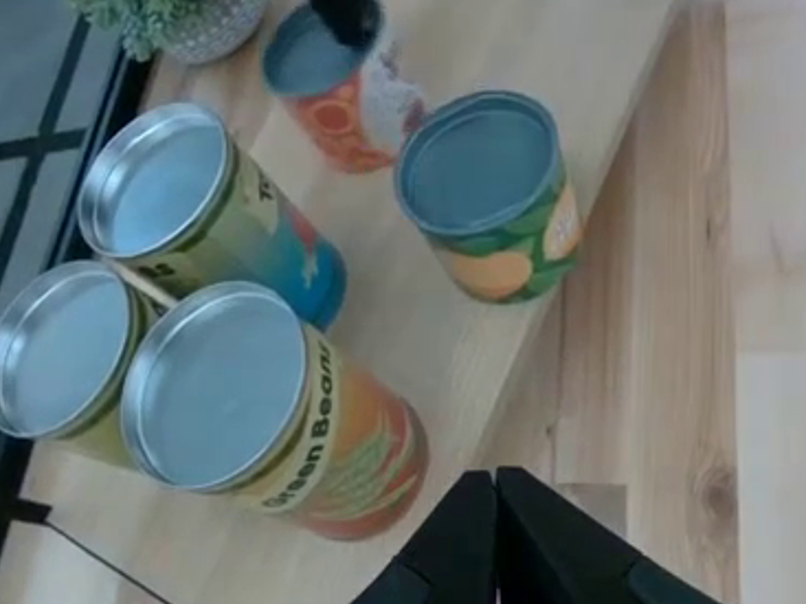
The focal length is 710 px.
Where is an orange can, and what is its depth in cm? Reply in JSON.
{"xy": [264, 424], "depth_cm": 20.4}
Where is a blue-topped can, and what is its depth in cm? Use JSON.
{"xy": [185, 214], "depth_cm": 25.3}
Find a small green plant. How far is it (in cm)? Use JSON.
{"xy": [146, 5], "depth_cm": 42.3}
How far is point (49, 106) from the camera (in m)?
2.23
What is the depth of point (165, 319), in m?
0.23
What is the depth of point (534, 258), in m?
0.27
